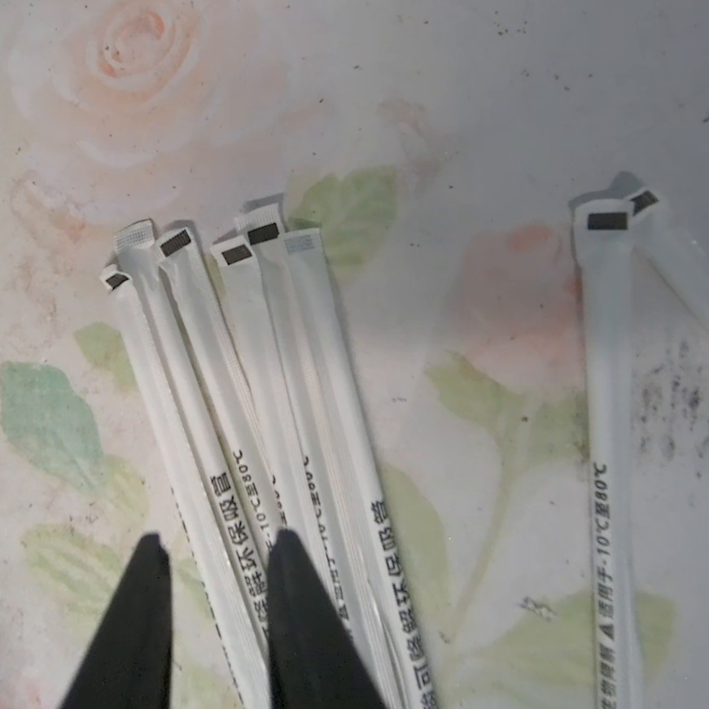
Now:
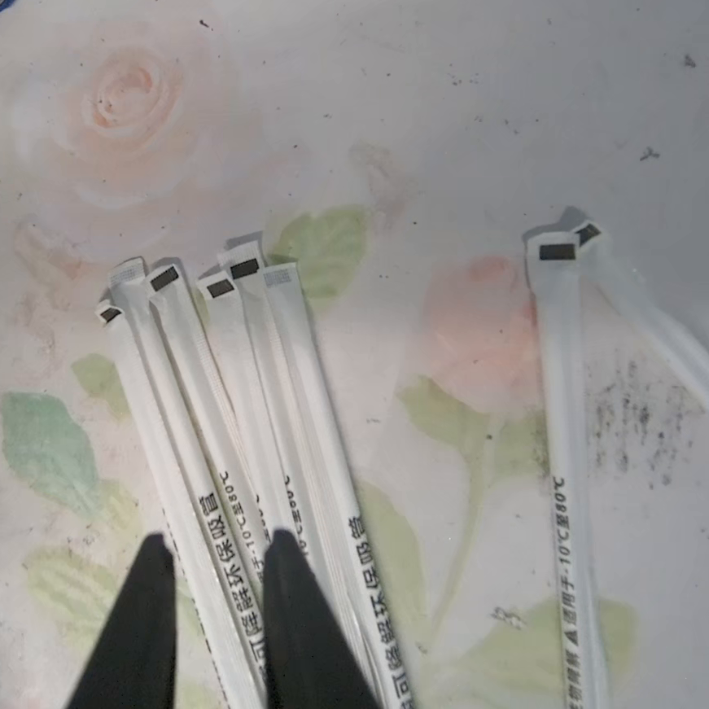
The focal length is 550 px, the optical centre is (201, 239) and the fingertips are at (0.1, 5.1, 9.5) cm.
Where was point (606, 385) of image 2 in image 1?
[654, 366]
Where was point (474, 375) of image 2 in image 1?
[510, 353]
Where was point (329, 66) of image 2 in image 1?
[361, 11]
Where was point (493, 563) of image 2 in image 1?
[524, 551]
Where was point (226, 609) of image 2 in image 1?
[238, 593]
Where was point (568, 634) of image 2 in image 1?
[603, 627]
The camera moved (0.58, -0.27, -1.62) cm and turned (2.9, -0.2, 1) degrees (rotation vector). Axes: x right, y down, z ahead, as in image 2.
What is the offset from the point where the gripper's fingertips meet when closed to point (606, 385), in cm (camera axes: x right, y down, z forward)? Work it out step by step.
In image 1: (654, 366)
Lens distortion: small
Without the rotation = (654, 366) rotated by (-2.9, 0.2, -1) degrees = (665, 388)
Disparity in x = 665 - 606 = 59 px
Pixels from centre = 665 - 201 = 464 px
Depth = (focal length * move right - pixels from centre * move ahead) / disparity = (550 * 0.58 - 464 * (-1.62)) / 59 = (319 - (-751.68)) / 59 = 1070.68 / 59 = 18.1 cm
Right of the camera ~ 13.3 cm
Down from the camera ~ 4.5 cm
From the fingertips = (right, down, depth) - fingertips = (13.3, 4.5, 18.1) - (0.1, 5.1, 9.5) = (13.2, -0.6, 8.6) cm
Is that point where the fingertips would close? no
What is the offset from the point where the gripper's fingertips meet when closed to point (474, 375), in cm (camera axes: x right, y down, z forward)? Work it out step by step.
In image 1: (510, 353)
Lens distortion: small
Without the rotation = (510, 353) rotated by (-2.9, 0.2, -1) degrees = (518, 377)
Disparity in x = 518 - 474 = 44 px
Pixels from centre = 518 - 201 = 317 px
Depth = (focal length * move right - pixels from centre * move ahead) / disparity = (550 * 0.58 - 317 * (-1.62)) / 44 = (319 - (-513.54)) / 44 = 832.54 / 44 = 18.9 cm
Right of the camera ~ 9.4 cm
Down from the camera ~ 4.4 cm
From the fingertips = (right, down, depth) - fingertips = (9.4, 4.4, 18.9) - (0.1, 5.1, 9.5) = (9.3, -0.7, 9.4) cm
Is that point where the fingertips would close? no
